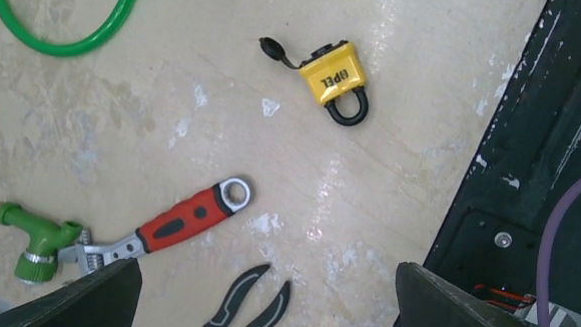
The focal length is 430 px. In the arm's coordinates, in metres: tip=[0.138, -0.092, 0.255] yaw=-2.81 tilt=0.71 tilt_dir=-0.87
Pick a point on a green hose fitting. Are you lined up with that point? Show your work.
Green hose fitting: at (50, 237)
Spot straight below the gripper: (358, 176)
Offset right in the image ≈ -0.323 m
Offset up in the image ≈ -0.079 m
Image right, in the arm's axes = (cos(yaw), sin(yaw)) = (cos(-2.81), sin(-2.81)) = (-0.946, -0.326)
Image up, in the arm's axes = (-sin(yaw), cos(yaw)) = (0.326, -0.946)
Move = offset right · image right + offset up · image up = -0.323 · (-0.946, -0.326) + (-0.079) · (0.326, -0.946) = (0.280, 0.180) m
Goal = tip + move = (0.138, -0.092) + (0.280, 0.180) = (0.418, 0.088) m
Distance to move = √(0.280² + 0.180²) = 0.333 m
Lined up (within 0.02 m)? 0.333 ≥ 0.02, so no
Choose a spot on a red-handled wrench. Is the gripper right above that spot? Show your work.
Red-handled wrench: at (212, 205)
Spot straight below the gripper: (358, 176)
Offset right in the image ≈ -0.134 m
Offset up in the image ≈ -0.032 m
Image right, in the arm's axes = (cos(yaw), sin(yaw)) = (cos(-2.81), sin(-2.81)) = (-0.946, -0.326)
Image up, in the arm's axes = (-sin(yaw), cos(yaw)) = (0.326, -0.946)
Move = offset right · image right + offset up · image up = -0.134 · (-0.946, -0.326) + (-0.032) · (0.326, -0.946) = (0.116, 0.074) m
Goal = tip + move = (0.138, -0.092) + (0.116, 0.074) = (0.254, -0.018) m
Distance to move = √(0.116² + 0.074²) = 0.138 m
Lined up (within 0.02 m)? 0.138 ≥ 0.02, so no
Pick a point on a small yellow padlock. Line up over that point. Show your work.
Small yellow padlock: at (331, 69)
Spot straight below the gripper: (358, 176)
Offset right in the image ≈ -0.022 m
Offset up in the image ≈ 0.089 m
Image right, in the arm's axes = (cos(yaw), sin(yaw)) = (cos(-2.81), sin(-2.81)) = (-0.946, -0.326)
Image up, in the arm's axes = (-sin(yaw), cos(yaw)) = (0.326, -0.946)
Move = offset right · image right + offset up · image up = -0.022 · (-0.946, -0.326) + 0.089 · (0.326, -0.946) = (0.050, -0.077) m
Goal = tip + move = (0.138, -0.092) + (0.050, -0.077) = (0.188, -0.169) m
Distance to move = √(0.050² + (-0.077)²) = 0.092 m
Lined up already (within 0.02 m)? 0.092 ≥ 0.02, so no
